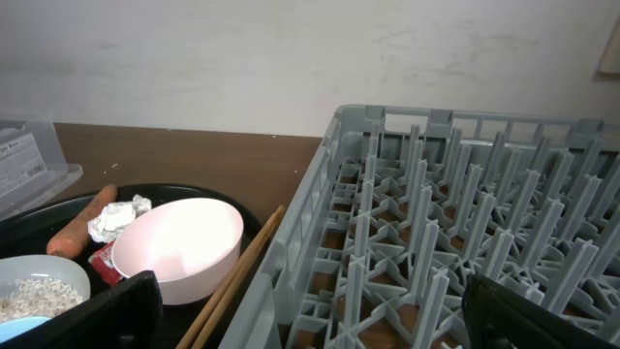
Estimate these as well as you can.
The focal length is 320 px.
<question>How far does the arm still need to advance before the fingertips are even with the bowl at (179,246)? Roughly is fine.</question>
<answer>around 8 in</answer>
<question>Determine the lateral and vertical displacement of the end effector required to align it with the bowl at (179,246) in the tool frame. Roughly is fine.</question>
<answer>6 in left; 6 in down</answer>
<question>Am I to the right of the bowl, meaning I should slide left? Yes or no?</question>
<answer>yes</answer>
